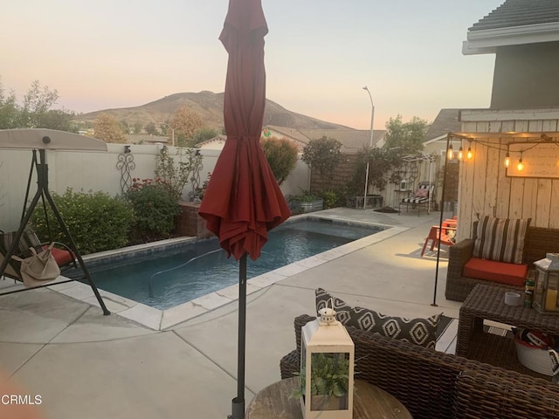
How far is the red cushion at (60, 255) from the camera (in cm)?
435.2
